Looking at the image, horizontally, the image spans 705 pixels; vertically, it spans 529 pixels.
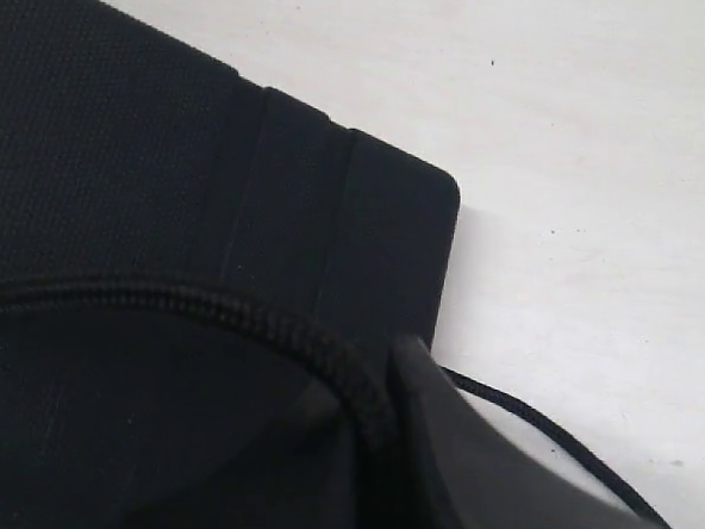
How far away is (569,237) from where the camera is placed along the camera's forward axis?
0.285m

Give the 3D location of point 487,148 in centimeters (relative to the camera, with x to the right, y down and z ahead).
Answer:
(7.1, -6.1, 30.6)

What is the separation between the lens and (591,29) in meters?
0.308

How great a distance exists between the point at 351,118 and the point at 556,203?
0.121 meters

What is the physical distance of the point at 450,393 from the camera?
0.093 metres

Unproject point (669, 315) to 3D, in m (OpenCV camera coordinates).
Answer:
(0.143, 0.023, 0.266)

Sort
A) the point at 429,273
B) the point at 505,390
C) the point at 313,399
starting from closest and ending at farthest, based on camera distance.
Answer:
1. the point at 313,399
2. the point at 429,273
3. the point at 505,390

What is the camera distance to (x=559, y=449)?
265 millimetres

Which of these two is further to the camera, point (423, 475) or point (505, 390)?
point (505, 390)

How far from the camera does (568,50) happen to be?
308mm

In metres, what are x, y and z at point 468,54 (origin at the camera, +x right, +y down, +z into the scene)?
(0.064, -0.117, 0.322)

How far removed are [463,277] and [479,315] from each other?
20 mm

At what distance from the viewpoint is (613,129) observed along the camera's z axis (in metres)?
0.292

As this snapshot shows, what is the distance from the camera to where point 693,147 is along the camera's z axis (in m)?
0.281

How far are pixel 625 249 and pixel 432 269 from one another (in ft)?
0.356

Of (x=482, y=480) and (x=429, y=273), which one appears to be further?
(x=429, y=273)

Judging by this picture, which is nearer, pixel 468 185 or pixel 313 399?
pixel 313 399

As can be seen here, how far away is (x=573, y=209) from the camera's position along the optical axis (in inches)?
11.34

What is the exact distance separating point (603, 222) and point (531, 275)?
0.140 feet

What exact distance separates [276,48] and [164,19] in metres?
0.086

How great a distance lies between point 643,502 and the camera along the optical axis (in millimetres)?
253

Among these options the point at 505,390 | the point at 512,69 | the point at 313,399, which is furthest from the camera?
the point at 512,69

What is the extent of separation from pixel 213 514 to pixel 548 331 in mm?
244
